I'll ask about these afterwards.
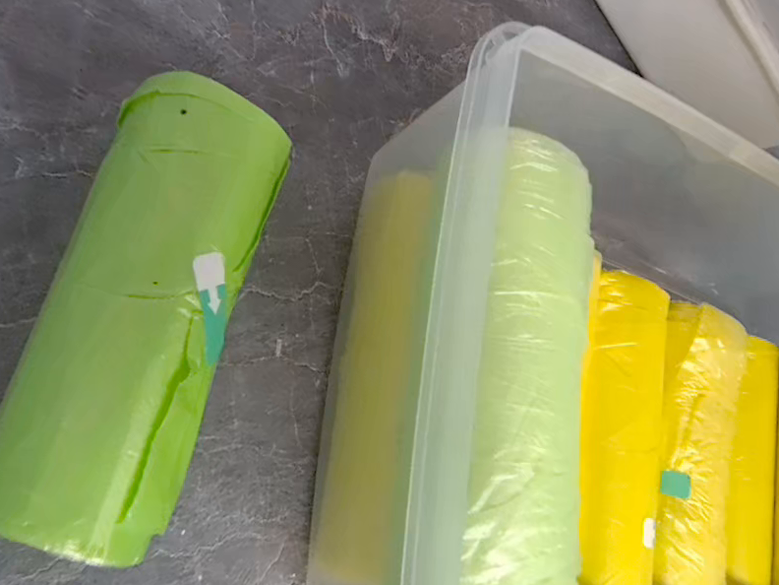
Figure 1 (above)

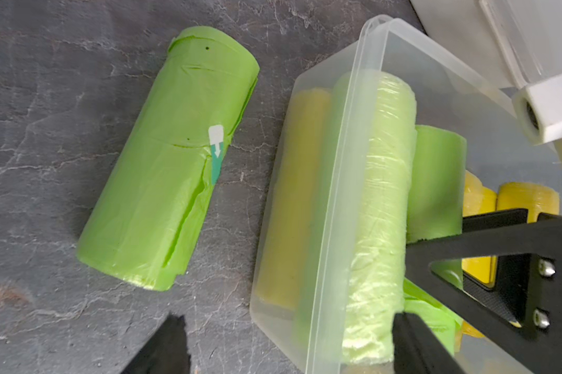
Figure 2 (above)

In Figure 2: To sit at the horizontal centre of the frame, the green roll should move right.
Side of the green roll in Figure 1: left.
